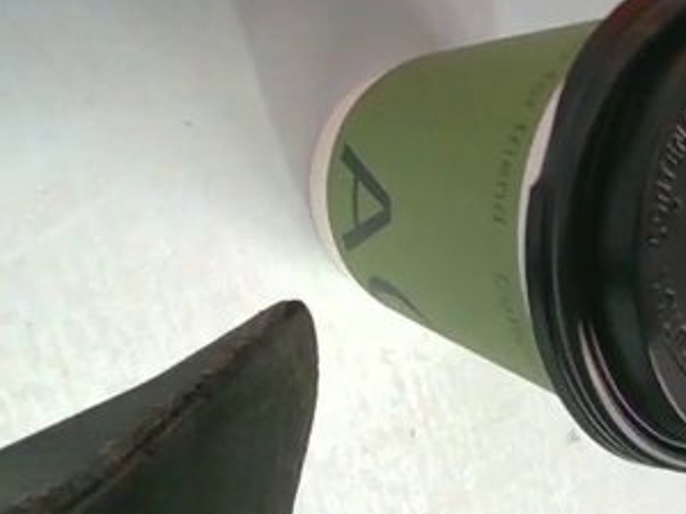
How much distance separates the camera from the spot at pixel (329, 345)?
approx. 25.6 centimetres
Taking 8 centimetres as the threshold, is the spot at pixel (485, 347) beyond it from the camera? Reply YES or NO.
YES
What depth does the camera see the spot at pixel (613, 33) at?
approx. 15.1 centimetres
